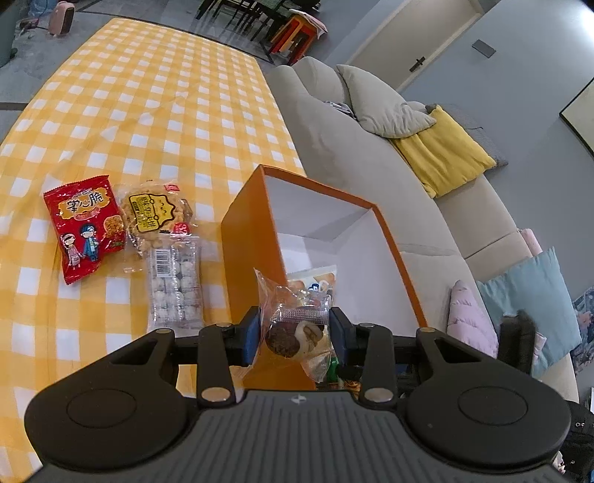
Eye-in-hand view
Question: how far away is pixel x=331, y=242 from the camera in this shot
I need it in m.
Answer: I'd say 0.485 m.

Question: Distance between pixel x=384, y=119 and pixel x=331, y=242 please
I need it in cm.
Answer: 85.2 cm

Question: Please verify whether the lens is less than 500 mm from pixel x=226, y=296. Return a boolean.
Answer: True

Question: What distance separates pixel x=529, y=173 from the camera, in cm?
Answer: About 98.8 cm from the camera.

